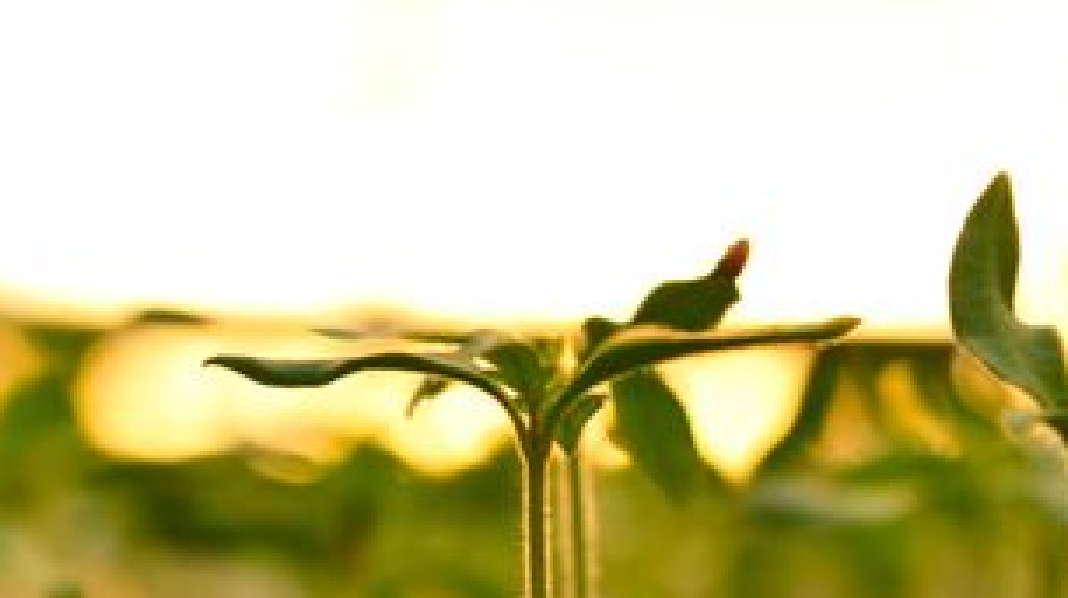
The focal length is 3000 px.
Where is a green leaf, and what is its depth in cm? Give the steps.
Location: (362, 365)
Edges: (204, 361), (502, 389)
Size in pixels = √((502 - 204)² + (389 - 361)²) = 299 px
True size ≈ 2.3 cm
Distance from the camera = focal length × true size / size in pixels = 3000 × 2.3 / 299 = 23.1 cm
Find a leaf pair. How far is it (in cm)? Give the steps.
Location: (579, 375)
Edges: (208, 361), (852, 326)
Size in pixels = √((852 - 208)² + (361 - 326)²) = 645 px
True size ≈ 5.0 cm
Distance from the camera = focal length × true size / size in pixels = 3000 × 5.0 / 645 = 23.3 cm
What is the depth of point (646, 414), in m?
0.253
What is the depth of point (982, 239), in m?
0.235
